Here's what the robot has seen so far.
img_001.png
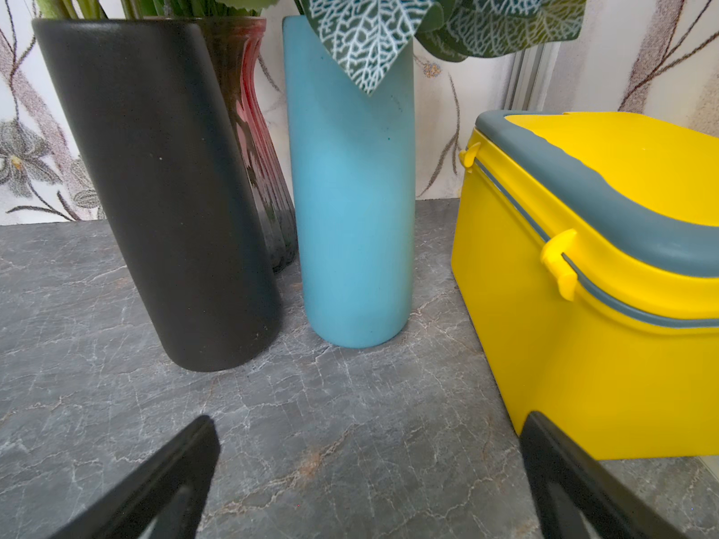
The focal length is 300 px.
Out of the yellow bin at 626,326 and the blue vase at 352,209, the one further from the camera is the blue vase.
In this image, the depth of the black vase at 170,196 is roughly 17.6 centimetres.
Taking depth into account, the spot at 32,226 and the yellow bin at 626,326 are 68.3 centimetres apart.
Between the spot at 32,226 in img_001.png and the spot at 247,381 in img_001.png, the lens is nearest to the spot at 247,381 in img_001.png.
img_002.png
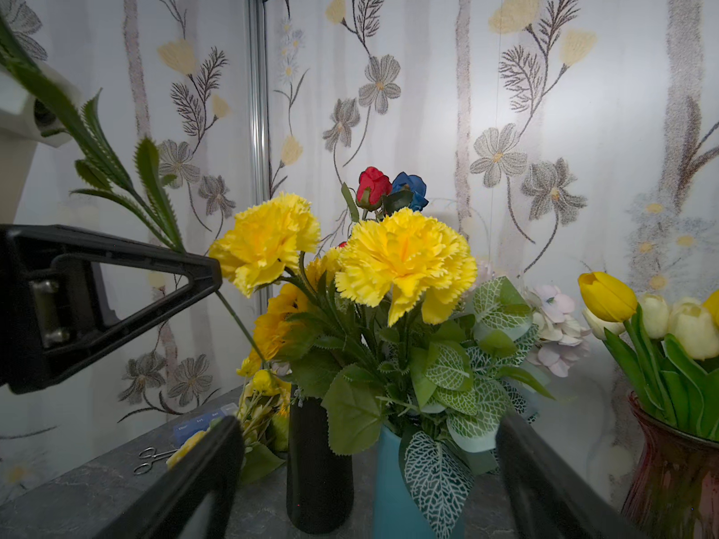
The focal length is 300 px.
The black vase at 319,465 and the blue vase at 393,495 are 15.1 centimetres apart.
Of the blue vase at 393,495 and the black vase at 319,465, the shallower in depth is the blue vase.
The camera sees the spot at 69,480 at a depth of 52.2 centimetres.
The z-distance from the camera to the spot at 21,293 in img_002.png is 12.0 centimetres.
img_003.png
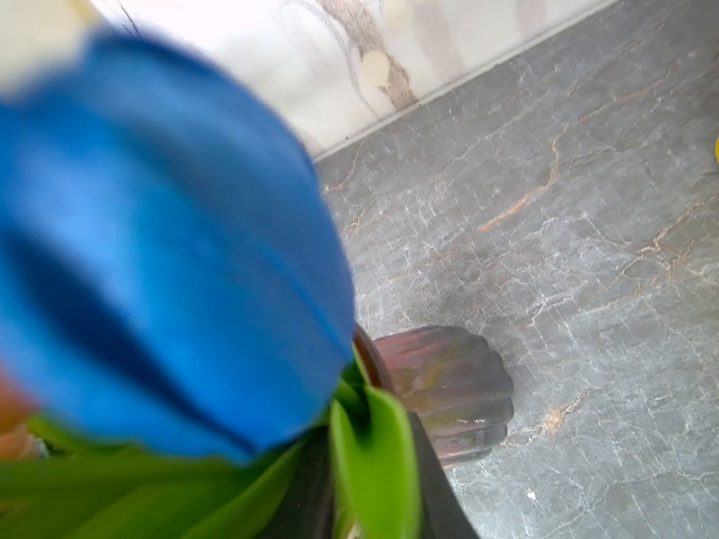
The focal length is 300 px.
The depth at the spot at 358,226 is 40.9 centimetres.
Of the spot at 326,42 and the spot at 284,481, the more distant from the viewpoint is the spot at 326,42.
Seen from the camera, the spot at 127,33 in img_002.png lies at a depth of 59.3 centimetres.
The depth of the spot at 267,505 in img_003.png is 7.6 centimetres.
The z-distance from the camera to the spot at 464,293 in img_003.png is 31.4 centimetres.
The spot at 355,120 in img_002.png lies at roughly 68.5 centimetres from the camera.
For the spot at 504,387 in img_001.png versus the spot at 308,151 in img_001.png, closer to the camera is the spot at 308,151 in img_001.png.
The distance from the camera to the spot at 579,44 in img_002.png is 45.4 centimetres.
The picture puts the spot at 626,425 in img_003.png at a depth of 22.9 centimetres.
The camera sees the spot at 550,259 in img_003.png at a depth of 27.9 centimetres.
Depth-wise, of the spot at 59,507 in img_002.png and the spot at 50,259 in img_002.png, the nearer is the spot at 50,259 in img_002.png.
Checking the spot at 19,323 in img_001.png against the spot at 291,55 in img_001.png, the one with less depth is the spot at 291,55 in img_001.png.
